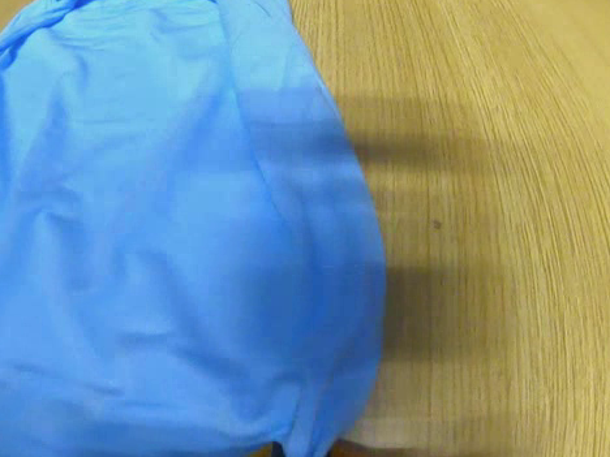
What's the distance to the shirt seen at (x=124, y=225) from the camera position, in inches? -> 6.1 inches
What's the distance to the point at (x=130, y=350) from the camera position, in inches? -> 5.1 inches
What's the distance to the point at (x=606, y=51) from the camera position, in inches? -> 8.9 inches
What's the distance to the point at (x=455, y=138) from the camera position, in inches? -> 7.0 inches
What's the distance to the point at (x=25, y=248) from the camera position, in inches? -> 5.9 inches
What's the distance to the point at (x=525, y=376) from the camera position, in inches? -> 4.9 inches
